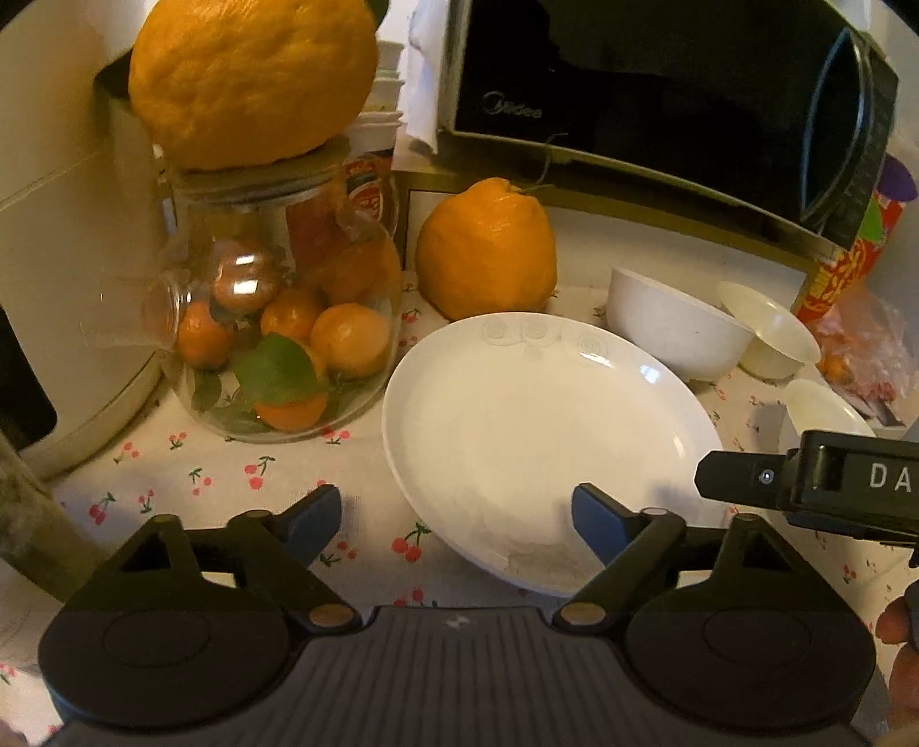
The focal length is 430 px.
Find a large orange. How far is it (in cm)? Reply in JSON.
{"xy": [486, 245], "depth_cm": 24.1}
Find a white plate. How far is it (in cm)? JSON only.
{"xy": [502, 411], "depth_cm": 23.3}
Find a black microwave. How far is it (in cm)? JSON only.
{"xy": [764, 104], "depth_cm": 21.6}
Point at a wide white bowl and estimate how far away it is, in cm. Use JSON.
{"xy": [690, 335], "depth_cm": 22.6}
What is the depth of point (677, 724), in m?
0.034
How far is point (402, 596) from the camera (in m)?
0.149
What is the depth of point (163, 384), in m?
0.210
